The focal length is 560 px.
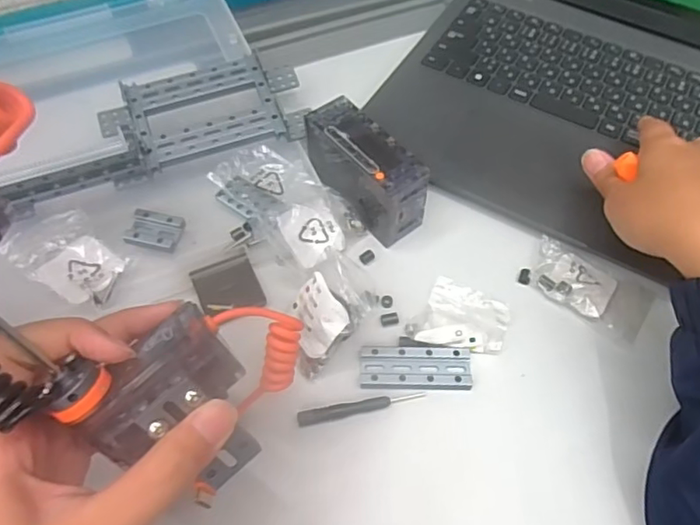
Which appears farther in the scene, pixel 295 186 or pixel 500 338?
pixel 295 186

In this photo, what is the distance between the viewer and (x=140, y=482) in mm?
193

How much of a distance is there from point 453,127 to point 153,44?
0.259 meters

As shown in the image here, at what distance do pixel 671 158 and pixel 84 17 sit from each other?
44.5cm

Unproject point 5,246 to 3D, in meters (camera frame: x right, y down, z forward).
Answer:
(-0.207, -0.009, 0.347)

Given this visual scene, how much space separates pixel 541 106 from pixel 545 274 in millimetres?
145

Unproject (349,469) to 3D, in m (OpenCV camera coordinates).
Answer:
(0.000, 0.111, 0.298)

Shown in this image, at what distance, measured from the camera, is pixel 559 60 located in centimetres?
44.9

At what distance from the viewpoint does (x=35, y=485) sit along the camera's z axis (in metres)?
0.198

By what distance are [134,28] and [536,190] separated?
1.145ft

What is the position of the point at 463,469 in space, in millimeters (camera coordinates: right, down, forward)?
(61, 111, 295)

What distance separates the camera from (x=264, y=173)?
0.391m

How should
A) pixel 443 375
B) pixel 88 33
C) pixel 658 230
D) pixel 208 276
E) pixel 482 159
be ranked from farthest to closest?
pixel 88 33, pixel 482 159, pixel 208 276, pixel 443 375, pixel 658 230

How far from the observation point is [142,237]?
0.366m

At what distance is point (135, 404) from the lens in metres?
0.207

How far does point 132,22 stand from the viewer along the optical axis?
471 mm

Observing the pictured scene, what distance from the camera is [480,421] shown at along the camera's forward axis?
1.013 feet

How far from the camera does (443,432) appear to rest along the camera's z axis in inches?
11.97

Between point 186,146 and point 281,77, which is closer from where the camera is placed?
point 186,146

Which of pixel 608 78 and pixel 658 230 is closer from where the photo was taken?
pixel 658 230

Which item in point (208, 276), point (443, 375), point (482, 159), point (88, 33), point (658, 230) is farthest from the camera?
point (88, 33)

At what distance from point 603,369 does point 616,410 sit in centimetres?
2.5
